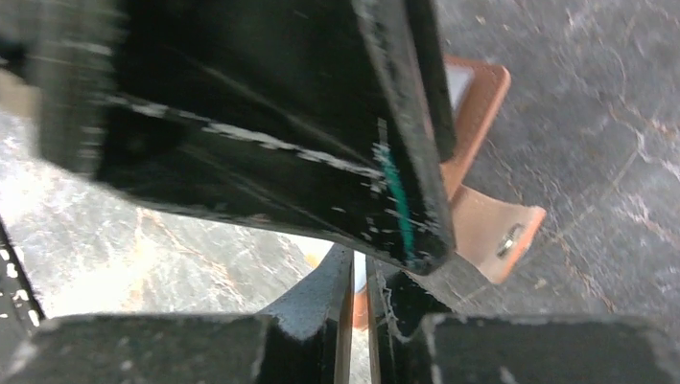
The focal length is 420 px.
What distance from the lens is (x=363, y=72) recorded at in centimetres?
6.7

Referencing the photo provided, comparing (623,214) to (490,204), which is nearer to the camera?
(490,204)

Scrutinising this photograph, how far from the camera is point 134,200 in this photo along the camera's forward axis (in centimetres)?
7.8

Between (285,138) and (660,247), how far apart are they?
0.552 ft

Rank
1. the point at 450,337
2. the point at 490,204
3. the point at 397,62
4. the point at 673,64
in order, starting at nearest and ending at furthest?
the point at 450,337, the point at 397,62, the point at 490,204, the point at 673,64

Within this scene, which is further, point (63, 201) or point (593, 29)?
point (63, 201)

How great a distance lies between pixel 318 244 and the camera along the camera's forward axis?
0.681 feet

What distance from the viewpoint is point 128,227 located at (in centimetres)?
24.3

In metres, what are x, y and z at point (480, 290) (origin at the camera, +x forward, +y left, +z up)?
(0.183, -0.064, -0.045)

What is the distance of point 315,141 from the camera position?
0.08 meters

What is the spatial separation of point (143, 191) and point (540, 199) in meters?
0.16

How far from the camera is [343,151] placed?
0.261 ft

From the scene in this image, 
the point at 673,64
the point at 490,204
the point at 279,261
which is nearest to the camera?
the point at 490,204

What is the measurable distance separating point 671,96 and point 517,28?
68mm

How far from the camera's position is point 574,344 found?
0.102ft

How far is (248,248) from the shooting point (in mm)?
219

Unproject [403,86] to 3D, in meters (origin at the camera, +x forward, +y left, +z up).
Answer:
(0.063, -0.010, 0.016)

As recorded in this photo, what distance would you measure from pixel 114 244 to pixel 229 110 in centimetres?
21.0

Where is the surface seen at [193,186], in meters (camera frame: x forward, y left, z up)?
(0.084, 0.029, 0.001)

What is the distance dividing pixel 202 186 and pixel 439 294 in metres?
0.14

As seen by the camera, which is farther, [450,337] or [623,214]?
[623,214]

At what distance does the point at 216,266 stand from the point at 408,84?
7.38 inches

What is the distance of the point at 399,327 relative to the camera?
0.225 feet
